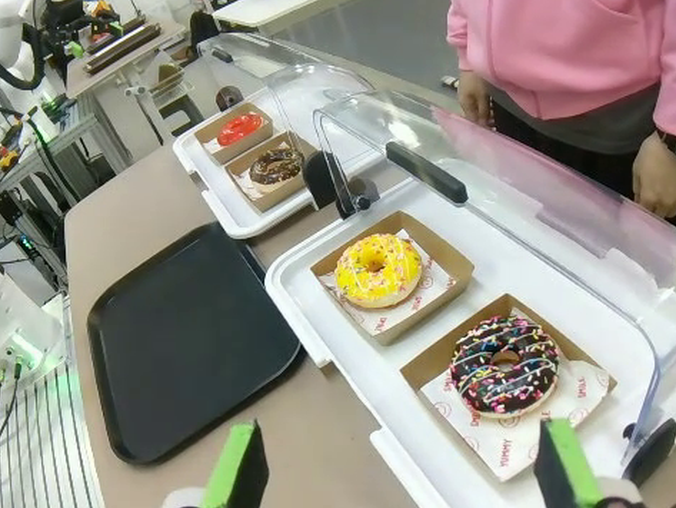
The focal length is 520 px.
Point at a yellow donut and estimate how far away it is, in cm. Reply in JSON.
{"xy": [378, 269], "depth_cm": 56.3}
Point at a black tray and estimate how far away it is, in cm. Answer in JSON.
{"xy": [190, 339], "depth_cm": 60.6}
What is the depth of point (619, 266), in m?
0.30
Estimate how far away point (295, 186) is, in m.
0.74
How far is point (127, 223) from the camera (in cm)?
85.4
